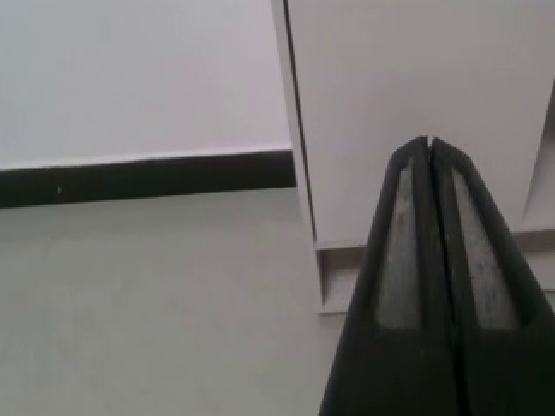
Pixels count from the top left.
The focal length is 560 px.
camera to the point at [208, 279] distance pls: Approx. 83.5 cm
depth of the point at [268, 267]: Approx. 83.3 cm
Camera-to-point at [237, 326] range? Approx. 77.5 cm
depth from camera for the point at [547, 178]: Approx. 68.9 cm
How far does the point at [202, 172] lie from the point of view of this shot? Approx. 92.3 cm
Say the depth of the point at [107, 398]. Approx. 73.5 cm
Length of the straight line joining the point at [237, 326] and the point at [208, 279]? Approx. 9.3 cm
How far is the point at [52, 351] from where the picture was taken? Approx. 79.5 cm
